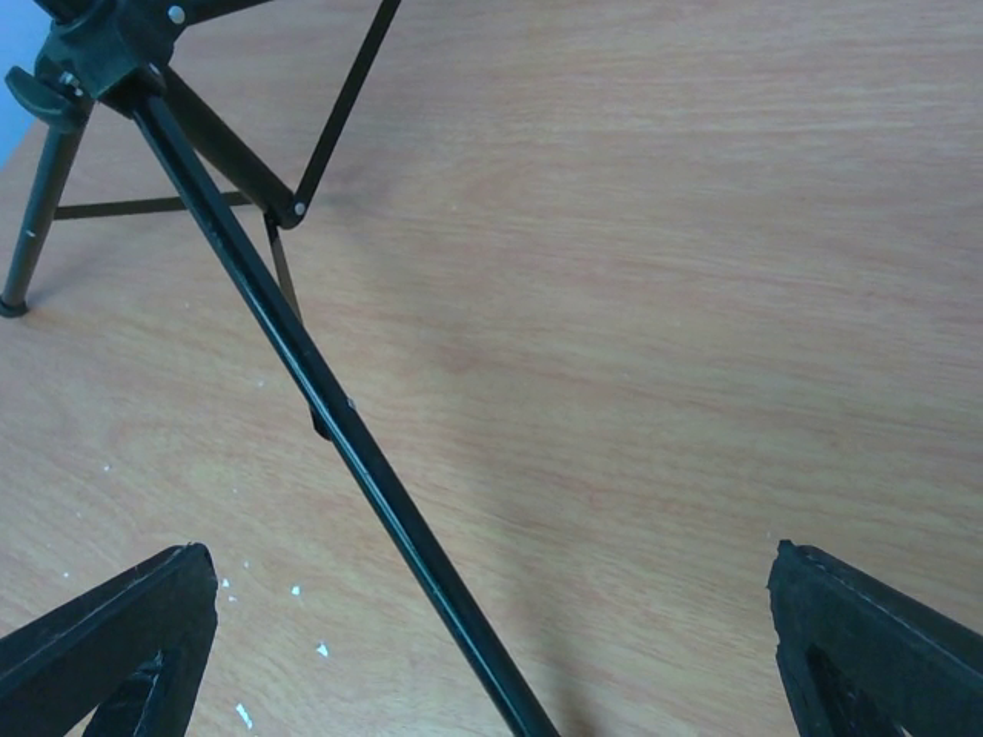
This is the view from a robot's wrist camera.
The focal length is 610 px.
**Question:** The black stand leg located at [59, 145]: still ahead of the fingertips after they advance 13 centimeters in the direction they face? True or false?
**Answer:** true

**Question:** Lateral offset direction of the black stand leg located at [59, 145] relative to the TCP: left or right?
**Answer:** left

